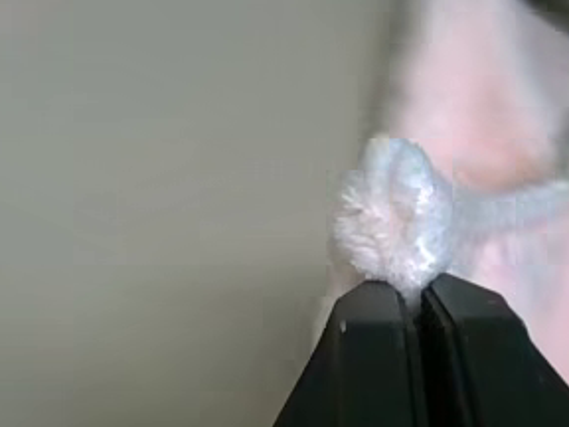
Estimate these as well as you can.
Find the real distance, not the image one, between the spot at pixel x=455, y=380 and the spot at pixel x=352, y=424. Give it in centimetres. 1.1
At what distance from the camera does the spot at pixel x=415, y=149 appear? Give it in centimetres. 10.5
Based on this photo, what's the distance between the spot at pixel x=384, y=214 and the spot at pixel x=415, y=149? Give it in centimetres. 1.2
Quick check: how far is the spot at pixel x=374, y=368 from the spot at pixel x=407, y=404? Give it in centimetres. 0.5
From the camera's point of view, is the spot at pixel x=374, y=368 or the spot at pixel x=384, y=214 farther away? spot at pixel x=384, y=214
